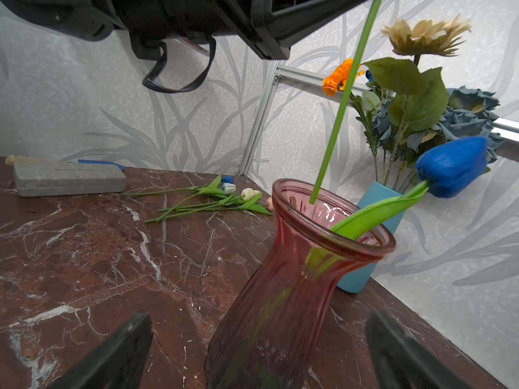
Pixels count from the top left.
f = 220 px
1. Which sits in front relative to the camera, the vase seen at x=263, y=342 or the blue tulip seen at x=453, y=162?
the blue tulip
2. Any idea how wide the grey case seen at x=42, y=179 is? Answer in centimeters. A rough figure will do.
roughly 6 cm
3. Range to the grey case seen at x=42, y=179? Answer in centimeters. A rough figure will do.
roughly 37 cm
